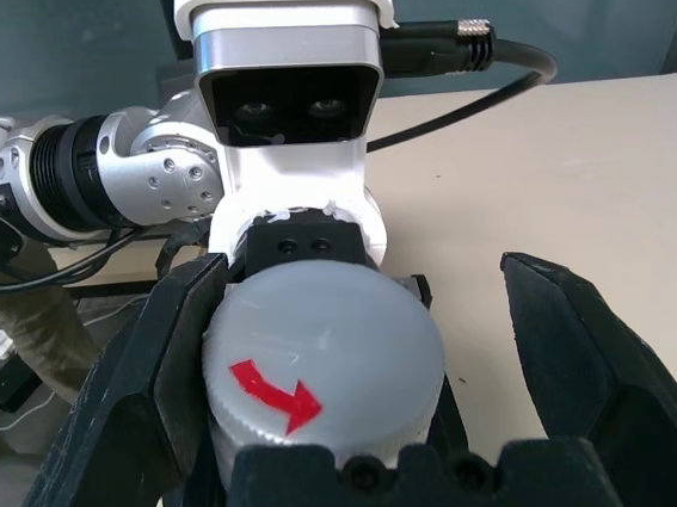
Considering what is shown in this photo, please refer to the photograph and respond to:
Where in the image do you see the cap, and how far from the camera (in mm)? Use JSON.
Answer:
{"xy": [322, 363], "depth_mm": 97}

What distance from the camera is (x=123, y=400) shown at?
7.3 centimetres

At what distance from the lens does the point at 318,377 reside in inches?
3.72

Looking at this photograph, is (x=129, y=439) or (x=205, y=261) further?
(x=205, y=261)

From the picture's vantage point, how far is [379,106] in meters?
0.652

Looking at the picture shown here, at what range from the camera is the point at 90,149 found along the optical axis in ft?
0.681

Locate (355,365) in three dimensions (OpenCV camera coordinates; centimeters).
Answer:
(0.3, 2.3, 9.7)

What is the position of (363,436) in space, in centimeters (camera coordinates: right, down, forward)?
(0.5, 3.4, 8.8)

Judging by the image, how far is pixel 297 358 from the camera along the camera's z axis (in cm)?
9.7

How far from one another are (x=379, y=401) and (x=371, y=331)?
0.016m

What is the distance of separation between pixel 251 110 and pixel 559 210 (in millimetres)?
369

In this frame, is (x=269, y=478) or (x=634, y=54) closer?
(x=269, y=478)

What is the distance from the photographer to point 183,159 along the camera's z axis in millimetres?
197

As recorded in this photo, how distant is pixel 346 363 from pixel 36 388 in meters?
1.065

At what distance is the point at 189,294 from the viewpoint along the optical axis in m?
0.100

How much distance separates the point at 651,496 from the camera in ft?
0.242

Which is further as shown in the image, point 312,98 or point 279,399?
point 312,98

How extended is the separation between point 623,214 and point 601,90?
0.301 meters
